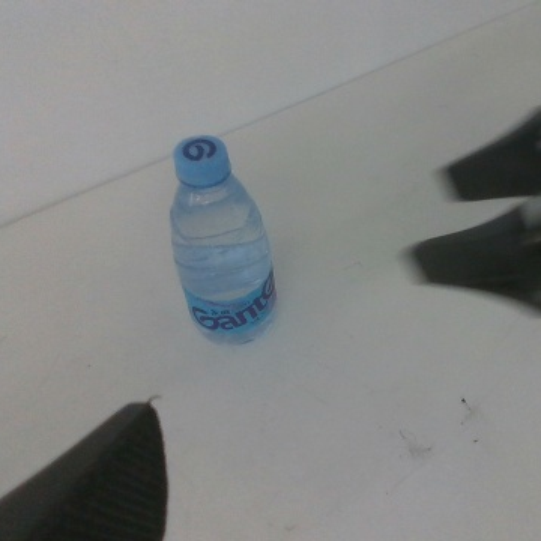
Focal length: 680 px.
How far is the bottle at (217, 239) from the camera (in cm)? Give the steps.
Actual size: about 6.0 cm
Opposite edges: (174, 250), (263, 228)
Size in pixels = sqrt((263 - 174)^2 + (250 - 228)^2) = 92 px
Distance from the camera = focal length * actual size / size in pixels = 680 * 6.0 / 92 = 44.3 cm
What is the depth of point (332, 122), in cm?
68.2
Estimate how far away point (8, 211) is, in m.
0.593
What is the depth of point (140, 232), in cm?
59.0
